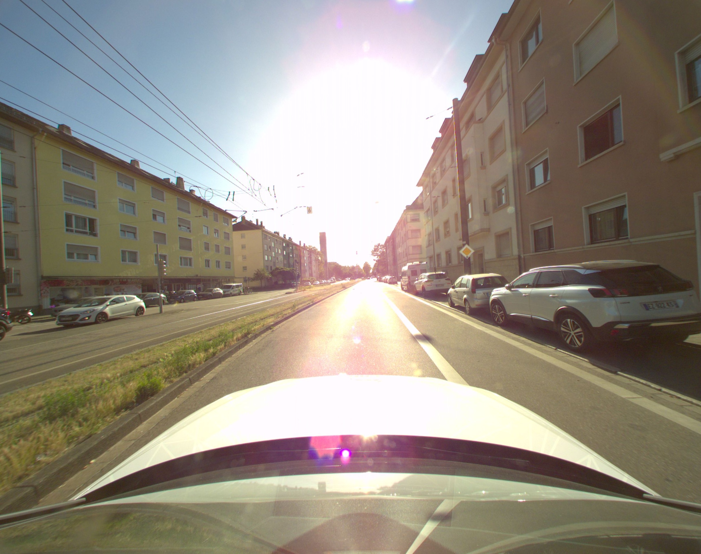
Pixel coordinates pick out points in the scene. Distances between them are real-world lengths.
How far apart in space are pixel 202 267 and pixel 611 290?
47837mm

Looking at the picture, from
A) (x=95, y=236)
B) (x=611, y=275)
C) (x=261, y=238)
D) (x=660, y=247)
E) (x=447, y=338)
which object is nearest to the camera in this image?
(x=611, y=275)

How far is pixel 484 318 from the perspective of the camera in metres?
8.91

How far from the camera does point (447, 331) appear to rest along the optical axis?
7.17 m

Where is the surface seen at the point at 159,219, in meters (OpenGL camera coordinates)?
(-25.77, 7.21, -34.44)

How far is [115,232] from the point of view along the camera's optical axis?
2799 centimetres

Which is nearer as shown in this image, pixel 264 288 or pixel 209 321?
pixel 209 321

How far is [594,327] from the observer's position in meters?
4.61

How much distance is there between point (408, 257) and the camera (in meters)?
53.4

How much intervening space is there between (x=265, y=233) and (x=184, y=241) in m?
31.8

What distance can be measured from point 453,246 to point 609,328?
2173cm

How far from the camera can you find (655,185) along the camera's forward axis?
749 cm

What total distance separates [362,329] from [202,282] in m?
42.3

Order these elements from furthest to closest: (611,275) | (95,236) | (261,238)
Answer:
(261,238), (95,236), (611,275)

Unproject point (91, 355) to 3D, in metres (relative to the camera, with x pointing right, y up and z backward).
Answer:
(-6.08, -1.82, -6.05)

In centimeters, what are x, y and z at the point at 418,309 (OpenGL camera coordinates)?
(289, -153, -1202)

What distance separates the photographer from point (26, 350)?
7.12 m

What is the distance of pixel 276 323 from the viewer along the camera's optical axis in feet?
29.1

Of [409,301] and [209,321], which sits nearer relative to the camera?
[209,321]

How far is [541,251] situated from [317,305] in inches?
467

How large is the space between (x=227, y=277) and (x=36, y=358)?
46971 mm

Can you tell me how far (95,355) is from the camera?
6.09 m

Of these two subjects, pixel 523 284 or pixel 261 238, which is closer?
pixel 523 284
